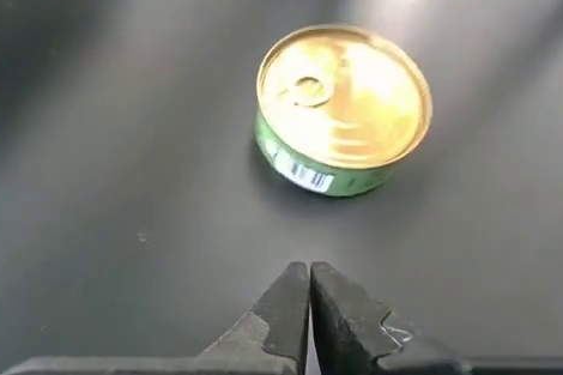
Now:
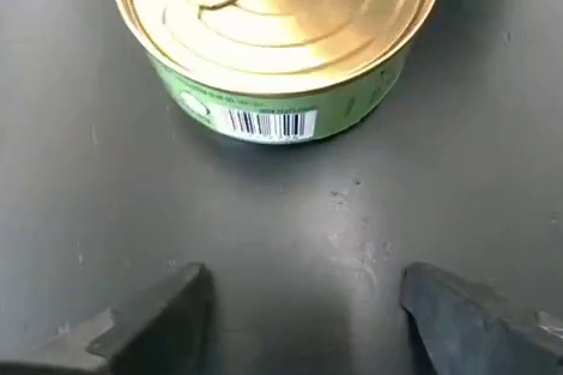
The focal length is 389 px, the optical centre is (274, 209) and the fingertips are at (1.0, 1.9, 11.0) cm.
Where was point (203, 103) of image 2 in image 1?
[277, 149]
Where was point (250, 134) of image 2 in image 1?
[292, 176]
